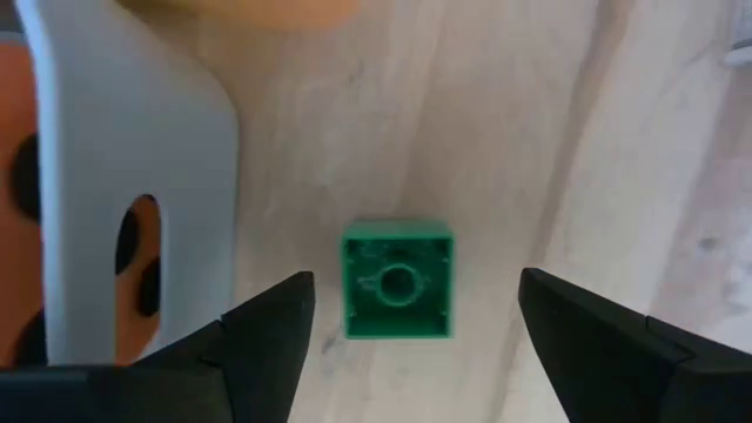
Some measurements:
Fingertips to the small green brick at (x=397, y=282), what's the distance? Around 0.6 centimetres to the small green brick at (x=397, y=282).
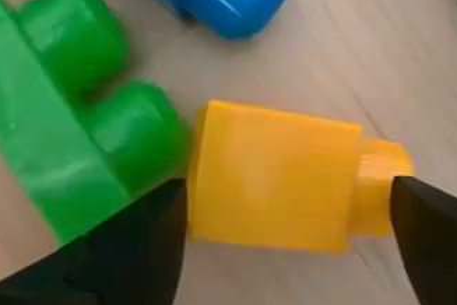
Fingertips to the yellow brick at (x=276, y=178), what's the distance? Around 0.9 centimetres to the yellow brick at (x=276, y=178).
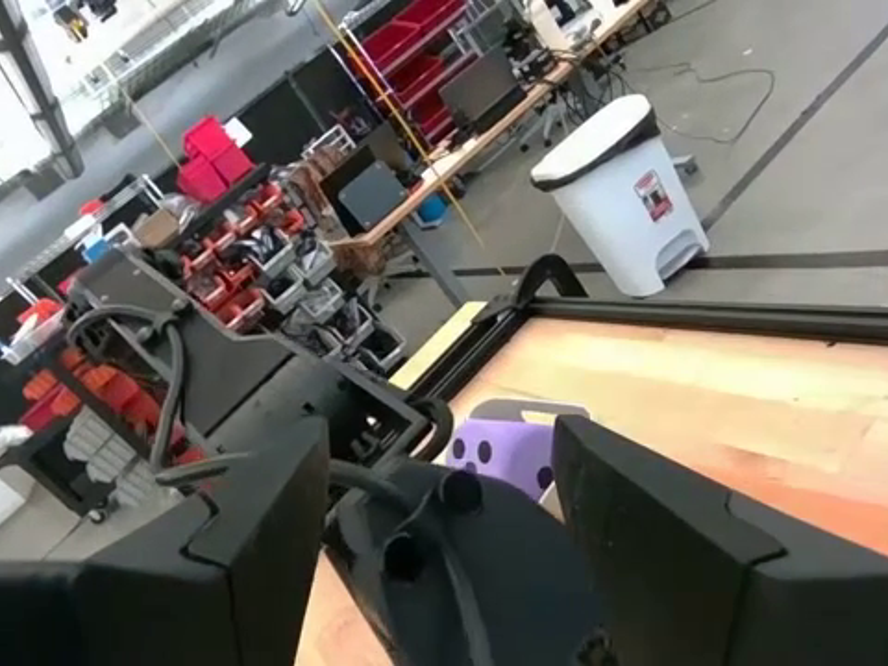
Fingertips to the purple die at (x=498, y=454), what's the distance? Around 33.5 centimetres to the purple die at (x=498, y=454).
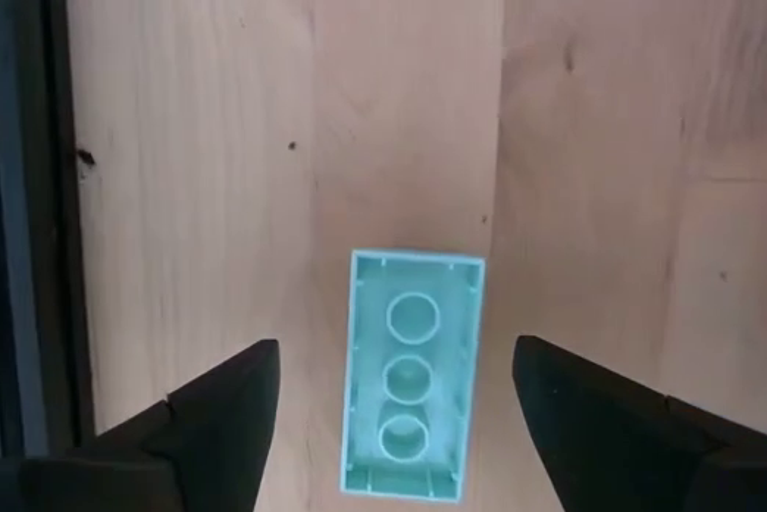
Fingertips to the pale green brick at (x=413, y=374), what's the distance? Around 1.2 centimetres to the pale green brick at (x=413, y=374).
